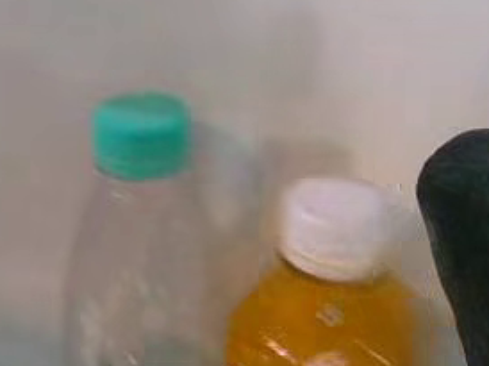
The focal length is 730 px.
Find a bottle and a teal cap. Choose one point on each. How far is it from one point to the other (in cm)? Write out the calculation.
Bottle: pixel (320, 341), depth ≈ 19.8 cm
Teal cap: pixel (141, 129), depth ≈ 21.2 cm
Gap in the image plane ≈ 7.6 cm
Depth gap = 21.2 - 19.8 = 1.4 cm
Total distance = √(gap in the image plane² + depth gap²) = √(7.6² + 1.4²) = 7.7 cm
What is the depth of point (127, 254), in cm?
25.1
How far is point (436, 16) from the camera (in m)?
0.201
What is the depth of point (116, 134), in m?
0.214
